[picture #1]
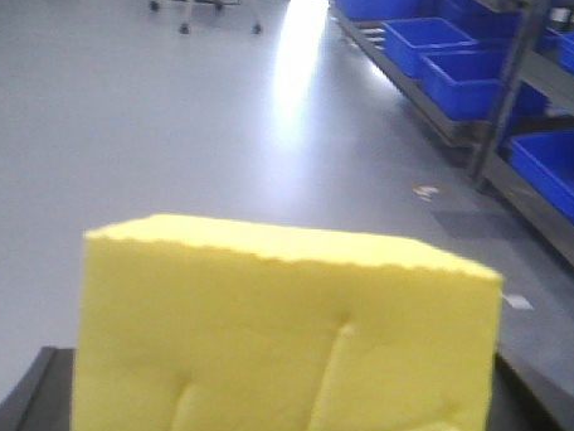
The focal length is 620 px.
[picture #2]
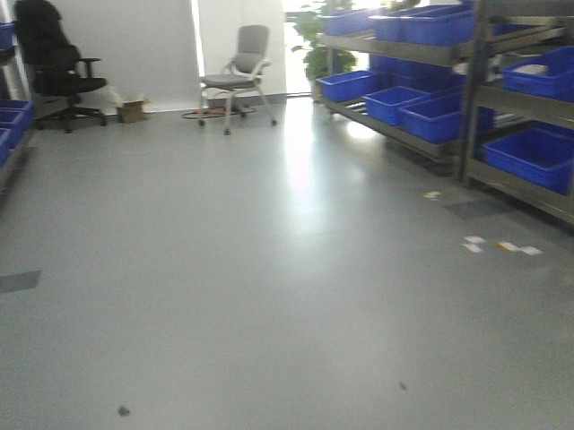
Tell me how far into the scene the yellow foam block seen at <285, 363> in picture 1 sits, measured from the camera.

7.8 centimetres.

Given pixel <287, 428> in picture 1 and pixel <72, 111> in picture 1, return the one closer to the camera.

Pixel <287, 428> in picture 1.

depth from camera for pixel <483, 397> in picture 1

8.2 centimetres.

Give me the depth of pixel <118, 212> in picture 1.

197.8 centimetres.

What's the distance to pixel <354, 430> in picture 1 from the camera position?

7.9 centimetres.

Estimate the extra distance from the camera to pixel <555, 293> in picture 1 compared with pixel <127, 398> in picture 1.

192.0 centimetres.

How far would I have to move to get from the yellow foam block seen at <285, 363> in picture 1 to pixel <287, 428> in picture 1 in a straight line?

0.8 centimetres.

